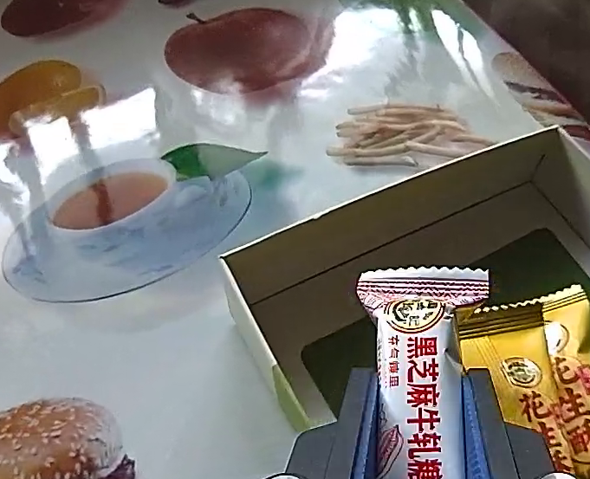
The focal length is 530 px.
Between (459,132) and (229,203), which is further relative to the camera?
(459,132)

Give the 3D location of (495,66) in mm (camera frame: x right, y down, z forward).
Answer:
(110, -100, 275)

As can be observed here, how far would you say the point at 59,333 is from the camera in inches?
7.29

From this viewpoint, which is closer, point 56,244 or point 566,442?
point 566,442

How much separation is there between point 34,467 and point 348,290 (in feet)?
0.431

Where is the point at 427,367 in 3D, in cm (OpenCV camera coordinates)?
(2.8, 2.8, 11.0)

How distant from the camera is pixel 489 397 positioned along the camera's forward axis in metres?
0.100

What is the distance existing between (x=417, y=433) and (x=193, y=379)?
95 millimetres

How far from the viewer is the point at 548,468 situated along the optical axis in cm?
7.8

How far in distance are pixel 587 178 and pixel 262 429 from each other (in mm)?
158

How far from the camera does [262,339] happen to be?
0.141m

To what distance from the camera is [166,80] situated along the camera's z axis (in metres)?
0.266

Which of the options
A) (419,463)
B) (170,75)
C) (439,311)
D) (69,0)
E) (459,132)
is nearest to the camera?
(419,463)

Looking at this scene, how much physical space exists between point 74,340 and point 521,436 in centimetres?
15.7

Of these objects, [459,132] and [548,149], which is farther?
[459,132]

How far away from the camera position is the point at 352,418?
98 millimetres

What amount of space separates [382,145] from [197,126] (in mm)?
87

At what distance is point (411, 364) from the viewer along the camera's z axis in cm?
11.2

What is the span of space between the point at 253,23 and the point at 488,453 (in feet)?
0.903

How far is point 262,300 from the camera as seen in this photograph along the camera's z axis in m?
0.188

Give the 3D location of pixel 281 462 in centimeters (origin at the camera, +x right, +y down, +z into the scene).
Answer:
(-0.7, 7.1, 16.0)

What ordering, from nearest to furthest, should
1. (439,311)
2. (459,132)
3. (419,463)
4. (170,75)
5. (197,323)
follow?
(419,463)
(439,311)
(197,323)
(459,132)
(170,75)

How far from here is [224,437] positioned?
165 mm
